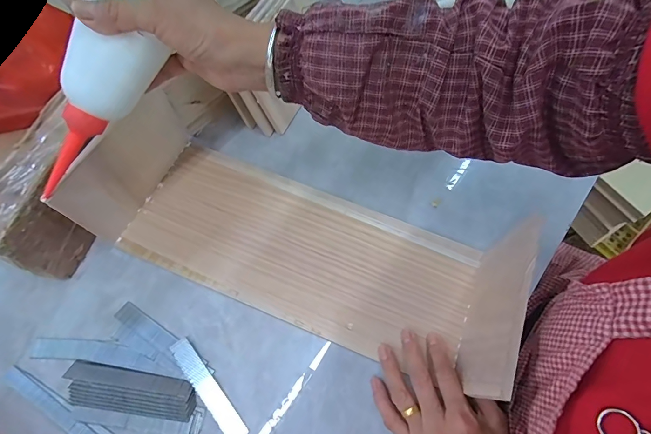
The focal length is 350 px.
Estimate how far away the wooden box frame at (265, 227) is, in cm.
34.8
